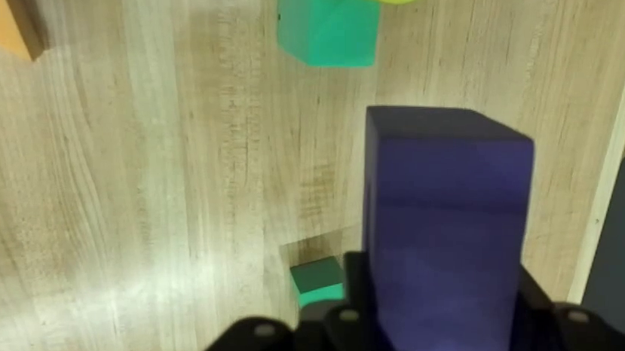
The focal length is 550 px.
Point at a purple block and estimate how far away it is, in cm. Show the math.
Location: (450, 206)
Opposite edges: (368, 258), (519, 264)
Size in pixels = √((519 - 368)² + (264 - 258)²) = 151 px
True size ≈ 3.9 cm
Depth = focal length × true size / size in pixels = 550 × 3.9 / 151 = 14.2 cm
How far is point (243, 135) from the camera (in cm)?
37.2
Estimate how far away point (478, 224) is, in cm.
14.0
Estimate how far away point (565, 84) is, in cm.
43.1
